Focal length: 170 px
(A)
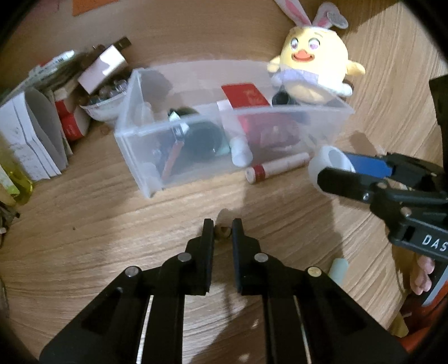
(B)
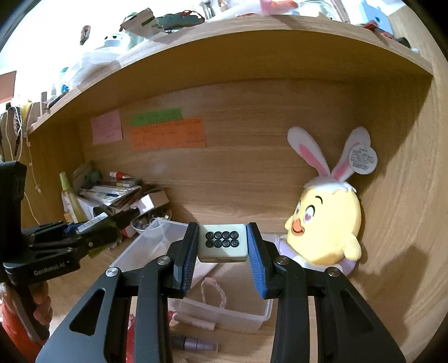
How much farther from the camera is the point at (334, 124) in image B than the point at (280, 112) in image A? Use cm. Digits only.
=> 13.8
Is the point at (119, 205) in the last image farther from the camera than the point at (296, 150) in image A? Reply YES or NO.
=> YES
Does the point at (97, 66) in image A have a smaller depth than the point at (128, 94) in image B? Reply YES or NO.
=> YES
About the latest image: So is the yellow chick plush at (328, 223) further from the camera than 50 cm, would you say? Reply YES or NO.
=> NO
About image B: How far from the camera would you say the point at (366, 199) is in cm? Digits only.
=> 22.4
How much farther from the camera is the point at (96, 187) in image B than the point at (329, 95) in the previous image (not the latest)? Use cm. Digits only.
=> 19.7
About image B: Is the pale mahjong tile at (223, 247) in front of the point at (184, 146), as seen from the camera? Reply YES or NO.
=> YES
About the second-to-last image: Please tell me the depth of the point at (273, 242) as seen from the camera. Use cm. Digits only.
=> 13.8
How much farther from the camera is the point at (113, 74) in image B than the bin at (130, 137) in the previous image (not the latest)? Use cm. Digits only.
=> 2.5
